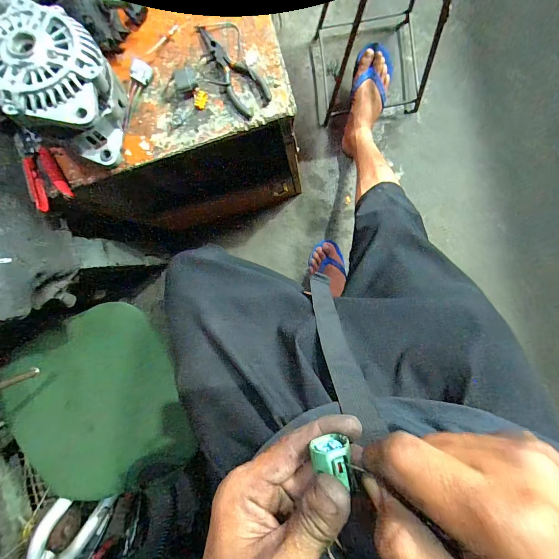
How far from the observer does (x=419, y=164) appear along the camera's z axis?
0.940 meters

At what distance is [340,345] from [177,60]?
47.6 centimetres

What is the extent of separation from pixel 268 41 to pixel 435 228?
0.725 metres

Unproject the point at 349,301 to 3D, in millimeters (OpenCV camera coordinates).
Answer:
(93, 30, 417)

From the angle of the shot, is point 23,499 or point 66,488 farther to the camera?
point 23,499

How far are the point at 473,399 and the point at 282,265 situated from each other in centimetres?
71.8

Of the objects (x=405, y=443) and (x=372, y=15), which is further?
(x=372, y=15)

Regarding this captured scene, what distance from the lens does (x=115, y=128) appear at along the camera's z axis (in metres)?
0.433

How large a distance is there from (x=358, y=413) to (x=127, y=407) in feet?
2.162

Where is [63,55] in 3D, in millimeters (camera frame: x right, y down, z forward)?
(-246, -256, 357)

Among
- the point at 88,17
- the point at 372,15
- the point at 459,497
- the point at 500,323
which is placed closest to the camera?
the point at 459,497

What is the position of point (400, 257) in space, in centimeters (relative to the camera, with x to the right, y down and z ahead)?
(17.6, -3.2, 45.6)

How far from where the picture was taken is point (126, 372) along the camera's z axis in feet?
2.404

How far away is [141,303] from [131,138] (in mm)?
676

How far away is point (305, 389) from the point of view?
32.3cm

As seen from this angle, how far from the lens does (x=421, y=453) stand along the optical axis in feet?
0.452

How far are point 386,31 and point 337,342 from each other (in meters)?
1.011

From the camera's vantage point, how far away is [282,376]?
1.141 ft

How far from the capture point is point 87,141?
0.428 meters

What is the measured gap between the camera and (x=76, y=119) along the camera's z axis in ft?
1.184

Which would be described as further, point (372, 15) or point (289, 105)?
point (372, 15)

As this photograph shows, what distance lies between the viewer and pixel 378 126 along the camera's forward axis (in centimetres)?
91.8

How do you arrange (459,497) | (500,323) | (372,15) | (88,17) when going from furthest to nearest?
(372,15), (88,17), (500,323), (459,497)
